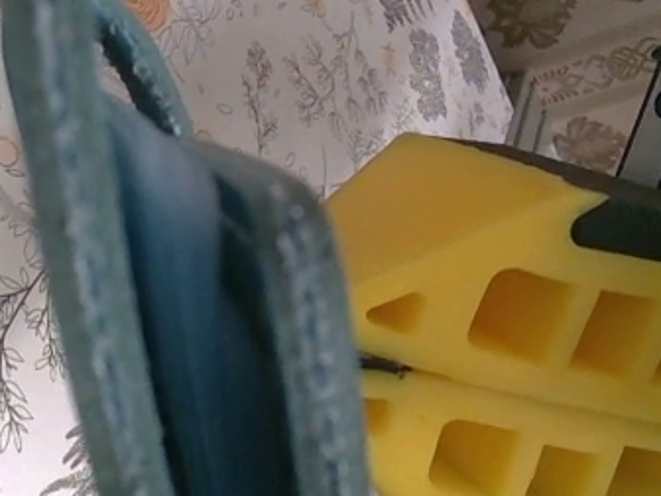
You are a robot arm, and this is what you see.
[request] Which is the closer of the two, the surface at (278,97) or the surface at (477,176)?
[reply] The surface at (477,176).
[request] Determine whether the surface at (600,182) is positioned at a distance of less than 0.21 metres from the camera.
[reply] Yes.
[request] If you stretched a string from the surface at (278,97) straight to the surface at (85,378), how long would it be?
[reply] 0.323 metres.
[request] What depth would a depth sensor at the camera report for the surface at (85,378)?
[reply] 0.043 metres.
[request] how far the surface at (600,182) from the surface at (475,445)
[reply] 0.037 metres.
